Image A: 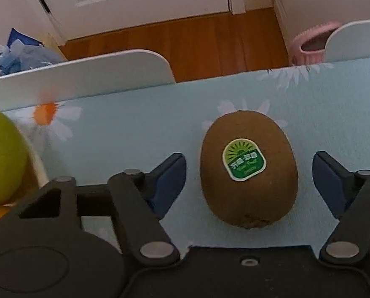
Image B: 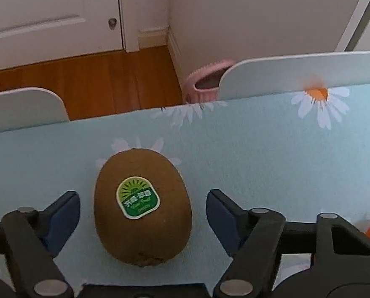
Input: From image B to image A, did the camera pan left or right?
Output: left
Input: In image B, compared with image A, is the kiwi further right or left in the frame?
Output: left
